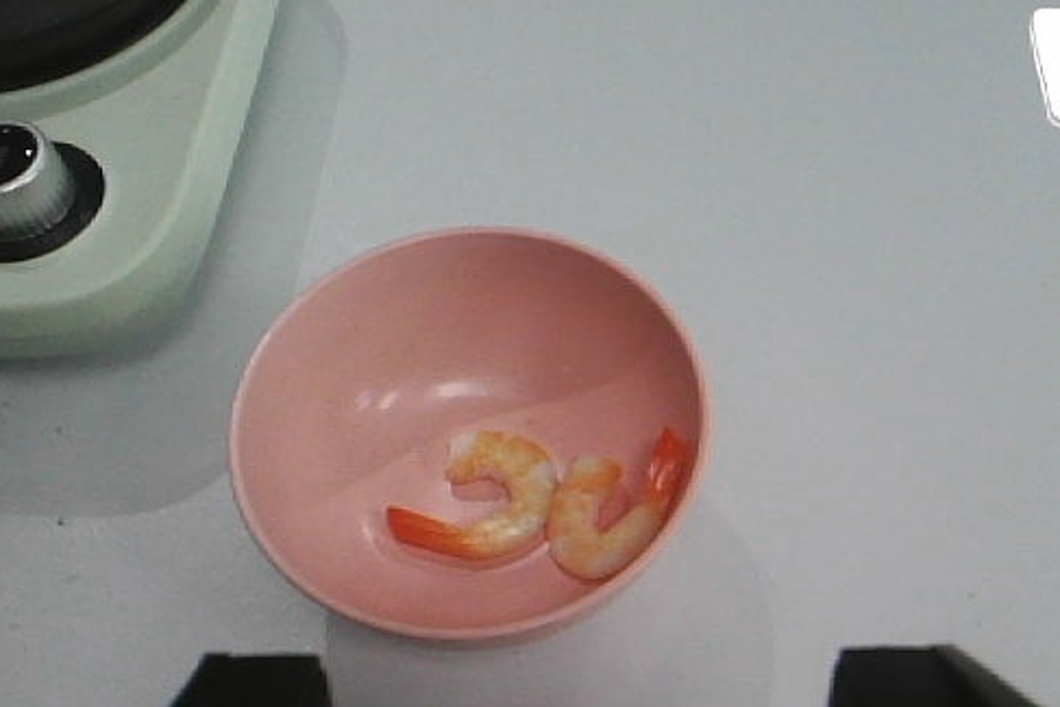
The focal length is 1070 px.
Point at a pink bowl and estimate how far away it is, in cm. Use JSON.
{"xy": [449, 333], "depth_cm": 34.8}
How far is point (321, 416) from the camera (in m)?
0.331
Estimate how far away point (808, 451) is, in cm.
35.9
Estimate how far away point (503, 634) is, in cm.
27.0
